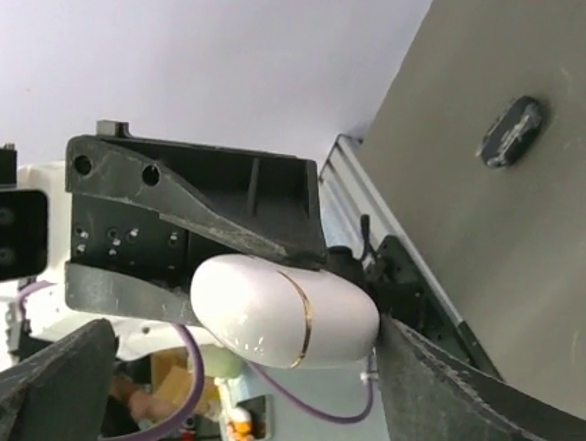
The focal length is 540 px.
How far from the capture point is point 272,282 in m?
0.14

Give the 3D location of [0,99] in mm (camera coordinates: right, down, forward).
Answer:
(-346, -144, 628)

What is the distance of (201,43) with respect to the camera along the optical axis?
65.7 centimetres

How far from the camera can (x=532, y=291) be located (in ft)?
1.50

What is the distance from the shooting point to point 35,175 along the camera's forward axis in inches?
9.44

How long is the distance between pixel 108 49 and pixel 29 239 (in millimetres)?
454

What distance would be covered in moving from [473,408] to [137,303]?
0.15 m

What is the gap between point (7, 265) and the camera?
0.756 feet

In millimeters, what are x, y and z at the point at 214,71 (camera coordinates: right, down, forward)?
(-99, -184, 681)

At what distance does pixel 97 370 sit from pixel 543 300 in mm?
406

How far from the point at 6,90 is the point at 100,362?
60.4 centimetres

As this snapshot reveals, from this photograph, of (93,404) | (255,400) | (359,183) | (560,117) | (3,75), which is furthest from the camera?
(255,400)

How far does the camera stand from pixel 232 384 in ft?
3.38

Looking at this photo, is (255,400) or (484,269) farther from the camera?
(255,400)

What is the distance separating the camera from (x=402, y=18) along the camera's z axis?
0.70 metres

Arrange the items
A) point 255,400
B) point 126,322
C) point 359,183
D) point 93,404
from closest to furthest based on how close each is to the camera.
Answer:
point 93,404 < point 126,322 < point 359,183 < point 255,400

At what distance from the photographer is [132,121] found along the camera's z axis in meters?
0.69

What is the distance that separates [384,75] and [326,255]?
0.63 metres

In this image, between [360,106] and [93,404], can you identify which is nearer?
[93,404]

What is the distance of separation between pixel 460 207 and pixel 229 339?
45.6cm

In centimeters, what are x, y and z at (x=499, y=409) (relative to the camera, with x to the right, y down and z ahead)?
(3.3, 3.0, 8.6)

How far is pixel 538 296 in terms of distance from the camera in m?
0.45
